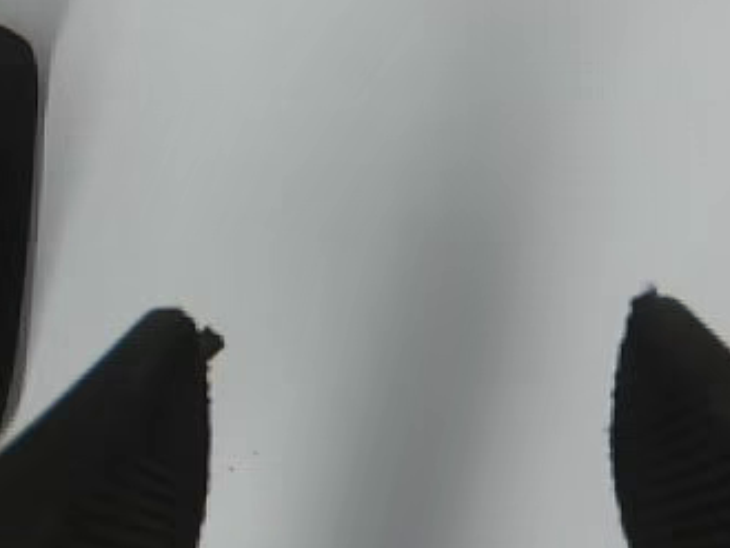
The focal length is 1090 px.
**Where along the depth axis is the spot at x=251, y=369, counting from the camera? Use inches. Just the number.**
17.4

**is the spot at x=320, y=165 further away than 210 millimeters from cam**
Yes.

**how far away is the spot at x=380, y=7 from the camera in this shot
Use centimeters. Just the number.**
44.1

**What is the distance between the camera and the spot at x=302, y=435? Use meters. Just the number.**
0.444

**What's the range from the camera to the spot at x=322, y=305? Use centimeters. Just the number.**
44.2

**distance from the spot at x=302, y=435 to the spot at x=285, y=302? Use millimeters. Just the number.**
53

